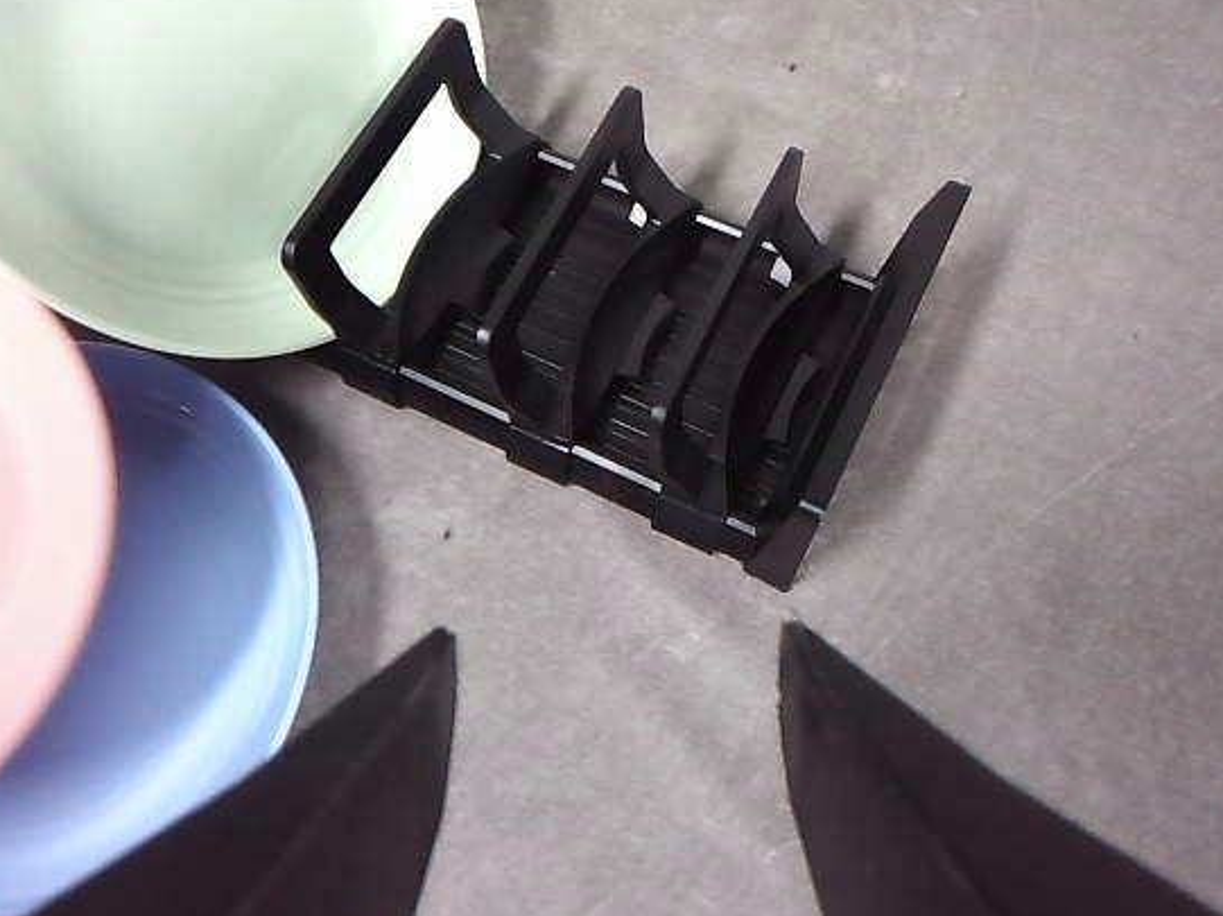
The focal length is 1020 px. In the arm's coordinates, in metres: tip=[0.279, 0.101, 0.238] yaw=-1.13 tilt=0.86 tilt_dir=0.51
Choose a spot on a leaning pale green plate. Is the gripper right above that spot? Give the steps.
Leaning pale green plate: pixel (145, 91)
Spot straight below the gripper: (664, 840)
Error right in the picture ≈ -0.161 m
Error up in the picture ≈ 0.216 m
Picture right, in the arm's axes = (cos(yaw), sin(yaw)) = (cos(-1.13), sin(-1.13)) = (0.427, -0.904)
Picture up, in the arm's axes = (-sin(yaw), cos(yaw)) = (0.904, 0.427)
Move = error right * picture right + error up * picture up = -0.161 * (0.427, -0.904) + 0.216 * (0.904, 0.427) = (0.127, 0.238) m
Goal = tip + move = (0.279, 0.101) + (0.127, 0.238) = (0.406, 0.339) m
Distance to move = sqrt(0.127^2 + 0.238^2) = 0.270 m
Lined up (within 0.02 m)? 0.270 >= 0.02, so no
